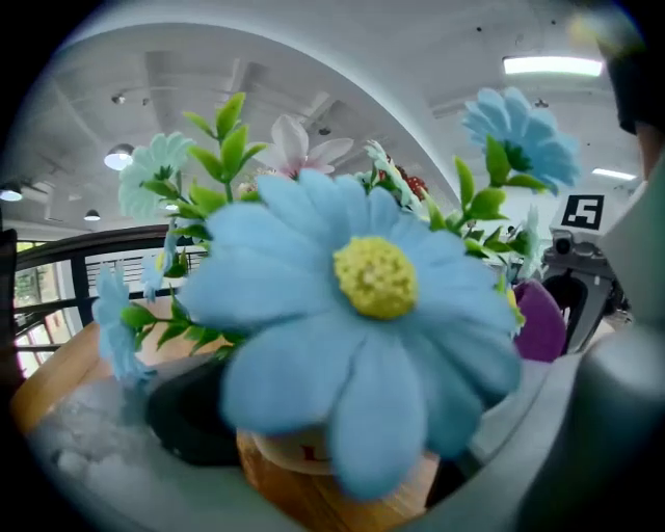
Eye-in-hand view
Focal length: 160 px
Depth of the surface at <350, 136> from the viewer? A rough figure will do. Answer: It's roughly 2.7 m from the lens.
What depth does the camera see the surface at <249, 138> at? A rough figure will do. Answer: Approximately 2.9 m.
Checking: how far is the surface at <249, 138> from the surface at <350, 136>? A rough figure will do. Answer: I'd say 2.4 m.
